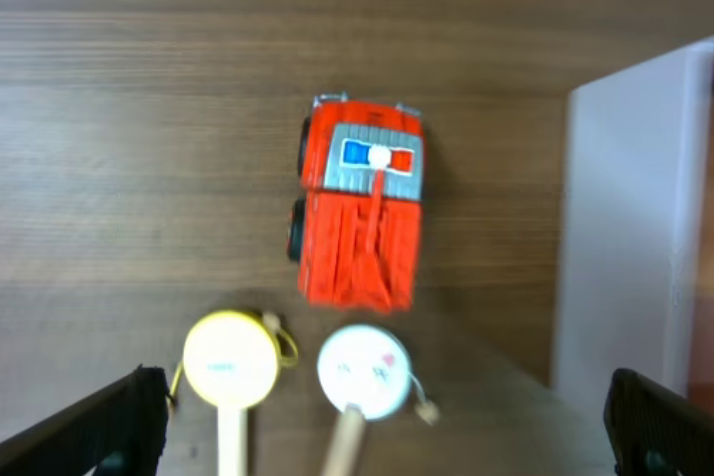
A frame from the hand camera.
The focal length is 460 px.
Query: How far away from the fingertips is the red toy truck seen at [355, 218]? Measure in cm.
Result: 10.3 centimeters
